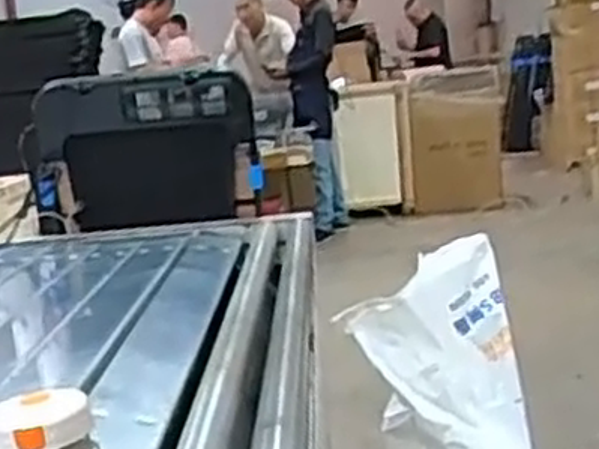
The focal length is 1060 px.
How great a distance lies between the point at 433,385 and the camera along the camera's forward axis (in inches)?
96.09

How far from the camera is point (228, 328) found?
142.3 cm

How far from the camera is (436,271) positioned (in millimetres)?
2461

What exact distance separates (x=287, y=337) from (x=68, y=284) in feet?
3.120

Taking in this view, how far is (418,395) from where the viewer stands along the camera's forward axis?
94.39 inches

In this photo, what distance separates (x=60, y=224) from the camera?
94.97 inches

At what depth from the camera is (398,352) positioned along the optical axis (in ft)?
8.119

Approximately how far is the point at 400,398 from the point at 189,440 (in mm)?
1497

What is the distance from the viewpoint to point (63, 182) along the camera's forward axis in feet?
7.909

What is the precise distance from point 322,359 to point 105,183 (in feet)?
2.321

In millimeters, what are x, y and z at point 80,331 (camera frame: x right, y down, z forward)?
(-311, 151, 1483)

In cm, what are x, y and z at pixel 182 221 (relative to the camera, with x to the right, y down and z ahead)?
(-26.4, -0.5, 238.2)

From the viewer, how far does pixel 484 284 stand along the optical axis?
242.3cm

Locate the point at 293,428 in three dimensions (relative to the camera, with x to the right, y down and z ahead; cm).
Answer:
(-0.6, 19.5, 100.6)

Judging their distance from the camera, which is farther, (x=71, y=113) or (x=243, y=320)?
(x=71, y=113)

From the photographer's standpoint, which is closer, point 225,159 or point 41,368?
point 41,368

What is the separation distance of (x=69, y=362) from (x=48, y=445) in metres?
0.836

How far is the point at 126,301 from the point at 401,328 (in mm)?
973

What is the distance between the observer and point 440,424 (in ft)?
7.676

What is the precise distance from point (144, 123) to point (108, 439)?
1380 millimetres
